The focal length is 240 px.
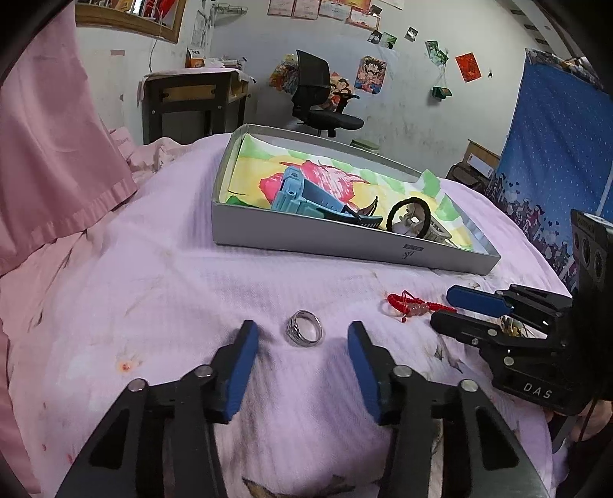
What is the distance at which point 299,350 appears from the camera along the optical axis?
4.41 inches

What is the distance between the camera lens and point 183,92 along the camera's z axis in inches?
26.09

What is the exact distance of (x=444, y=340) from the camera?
0.447 ft

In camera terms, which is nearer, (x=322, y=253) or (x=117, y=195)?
(x=322, y=253)

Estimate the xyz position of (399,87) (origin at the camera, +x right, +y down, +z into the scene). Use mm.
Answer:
(903, -1685, 1603)

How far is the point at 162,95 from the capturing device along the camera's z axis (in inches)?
25.34

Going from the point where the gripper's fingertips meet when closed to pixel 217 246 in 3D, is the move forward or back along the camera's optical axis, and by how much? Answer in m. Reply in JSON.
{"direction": "forward", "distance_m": 0.032}

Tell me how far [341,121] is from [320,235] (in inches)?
63.05

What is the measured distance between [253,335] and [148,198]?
0.619 feet

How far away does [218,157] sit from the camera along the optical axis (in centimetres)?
28.9

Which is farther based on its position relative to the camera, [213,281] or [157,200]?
[157,200]

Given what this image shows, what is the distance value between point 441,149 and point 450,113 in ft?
1.465

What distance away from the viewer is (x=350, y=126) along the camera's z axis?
1.463 meters

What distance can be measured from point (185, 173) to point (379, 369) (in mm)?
274

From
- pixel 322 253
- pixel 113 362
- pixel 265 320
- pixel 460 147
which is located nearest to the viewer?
pixel 113 362

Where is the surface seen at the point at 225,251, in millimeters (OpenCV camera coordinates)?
(-55, -11, 161)

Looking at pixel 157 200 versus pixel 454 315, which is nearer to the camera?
pixel 454 315

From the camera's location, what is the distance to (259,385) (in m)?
0.090

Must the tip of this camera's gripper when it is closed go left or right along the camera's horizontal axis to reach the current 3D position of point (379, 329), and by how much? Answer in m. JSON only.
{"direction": "right", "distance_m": 0.045}

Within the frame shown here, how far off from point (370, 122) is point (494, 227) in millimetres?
1939

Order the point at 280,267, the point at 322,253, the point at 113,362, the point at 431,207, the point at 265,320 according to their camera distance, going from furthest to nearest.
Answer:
the point at 431,207 → the point at 322,253 → the point at 280,267 → the point at 265,320 → the point at 113,362

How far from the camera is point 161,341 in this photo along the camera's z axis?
0.092 m

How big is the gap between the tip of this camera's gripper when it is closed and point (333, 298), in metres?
0.028

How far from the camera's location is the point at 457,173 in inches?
51.15

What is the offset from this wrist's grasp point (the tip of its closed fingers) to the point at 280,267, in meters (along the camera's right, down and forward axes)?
(-0.015, -0.034, 0.026)

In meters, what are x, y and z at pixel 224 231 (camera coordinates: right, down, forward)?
(-0.055, -0.025, 0.157)

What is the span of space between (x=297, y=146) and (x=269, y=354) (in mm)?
335
